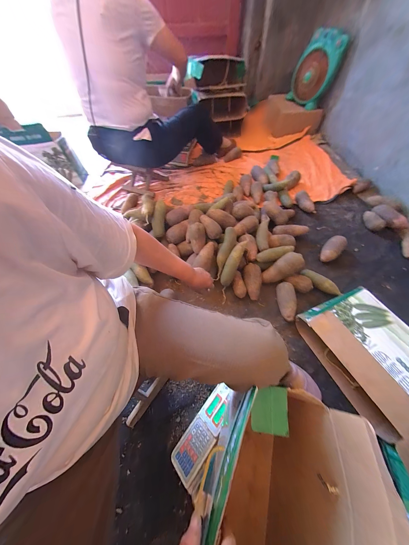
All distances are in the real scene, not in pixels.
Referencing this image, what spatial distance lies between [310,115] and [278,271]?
118.8 centimetres

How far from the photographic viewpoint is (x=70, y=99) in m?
0.710

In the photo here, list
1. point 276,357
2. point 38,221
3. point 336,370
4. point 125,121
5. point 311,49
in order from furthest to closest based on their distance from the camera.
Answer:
point 311,49, point 125,121, point 336,370, point 276,357, point 38,221

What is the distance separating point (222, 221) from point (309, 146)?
105.6 centimetres

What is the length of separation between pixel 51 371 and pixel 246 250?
28.04 inches

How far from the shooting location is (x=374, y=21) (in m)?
0.870

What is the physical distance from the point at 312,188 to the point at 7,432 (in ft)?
4.524

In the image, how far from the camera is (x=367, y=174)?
1050mm

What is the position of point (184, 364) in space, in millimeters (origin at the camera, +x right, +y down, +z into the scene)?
(-36, 162, 311)

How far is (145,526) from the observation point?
18.44 inches

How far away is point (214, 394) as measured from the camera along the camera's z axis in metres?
0.593

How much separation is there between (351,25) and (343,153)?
648 millimetres

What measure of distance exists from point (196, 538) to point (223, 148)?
1.561m

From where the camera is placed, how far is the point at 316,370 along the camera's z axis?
63.6cm

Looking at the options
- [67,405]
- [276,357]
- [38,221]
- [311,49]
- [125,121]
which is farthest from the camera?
[311,49]

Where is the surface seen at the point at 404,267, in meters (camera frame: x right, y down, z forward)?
(0.878, -0.021, 0.781)

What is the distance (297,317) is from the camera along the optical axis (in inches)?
26.16

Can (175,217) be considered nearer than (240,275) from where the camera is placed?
No

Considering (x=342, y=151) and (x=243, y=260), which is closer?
(x=243, y=260)

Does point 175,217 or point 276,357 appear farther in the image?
point 175,217

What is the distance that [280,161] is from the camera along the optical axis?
4.080ft

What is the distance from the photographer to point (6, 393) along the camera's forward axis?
5.96 inches

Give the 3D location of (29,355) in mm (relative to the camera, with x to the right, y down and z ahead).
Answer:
(-157, 75, 160)
